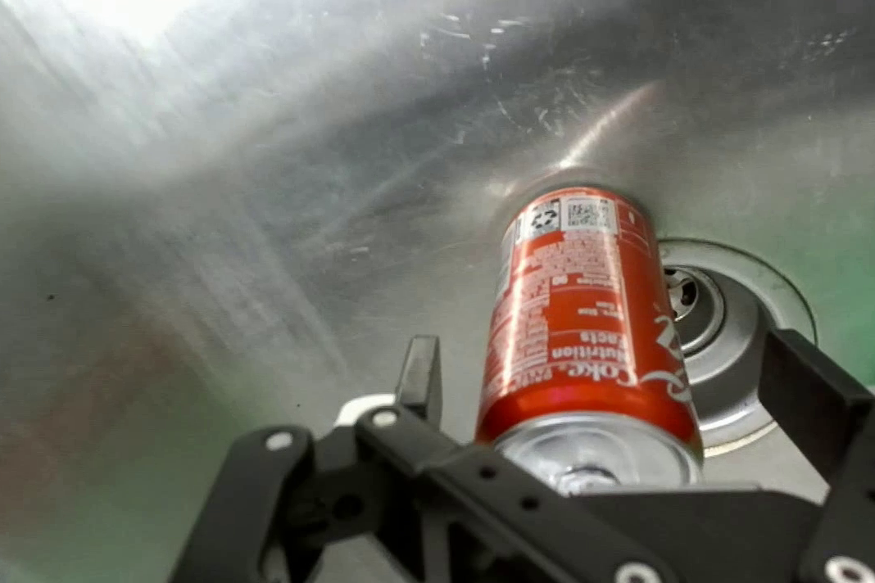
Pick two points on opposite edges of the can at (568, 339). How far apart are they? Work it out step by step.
Physical size ≈ 4.9 cm
Endpoints: (488, 346), (675, 332)
Size in the image = √((675 - 488)² + (346 - 332)²) = 188 px
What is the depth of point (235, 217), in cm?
22.2
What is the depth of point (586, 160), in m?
0.20
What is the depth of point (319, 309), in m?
0.24
